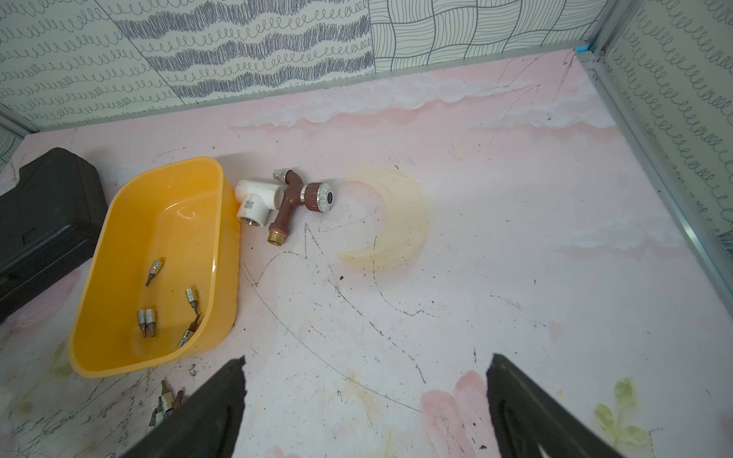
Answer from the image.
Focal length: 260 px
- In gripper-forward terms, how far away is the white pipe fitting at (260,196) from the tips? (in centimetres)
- ~27 cm
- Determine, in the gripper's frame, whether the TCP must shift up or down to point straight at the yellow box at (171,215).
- down
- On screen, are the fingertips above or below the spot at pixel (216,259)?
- below
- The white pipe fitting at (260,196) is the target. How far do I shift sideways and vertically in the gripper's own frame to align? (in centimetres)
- left by 14 cm, down by 4 cm
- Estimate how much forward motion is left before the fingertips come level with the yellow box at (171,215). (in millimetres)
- ~300 mm
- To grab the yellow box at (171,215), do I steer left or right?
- left
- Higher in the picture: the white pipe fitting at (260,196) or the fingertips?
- the white pipe fitting at (260,196)
